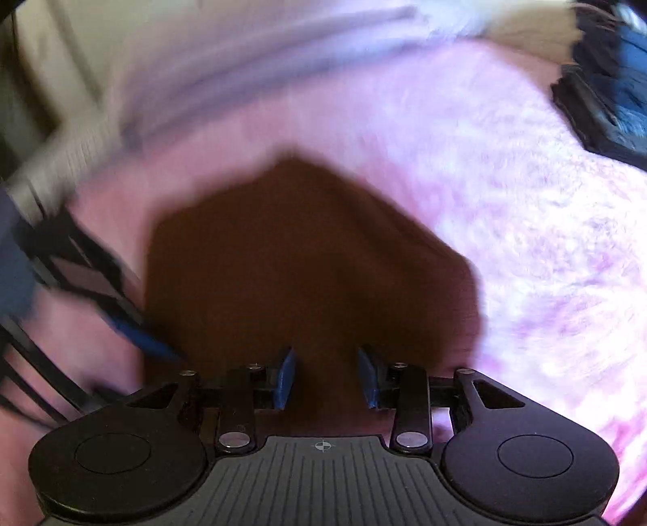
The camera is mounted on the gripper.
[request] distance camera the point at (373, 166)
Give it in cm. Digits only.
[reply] 27
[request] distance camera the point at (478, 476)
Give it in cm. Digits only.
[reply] 4
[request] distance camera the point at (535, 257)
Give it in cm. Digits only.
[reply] 18
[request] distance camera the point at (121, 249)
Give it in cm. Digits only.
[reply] 30
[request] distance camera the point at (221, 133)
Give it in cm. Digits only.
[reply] 41
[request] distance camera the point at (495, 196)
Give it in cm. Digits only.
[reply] 22
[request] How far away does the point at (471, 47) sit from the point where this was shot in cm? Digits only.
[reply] 48
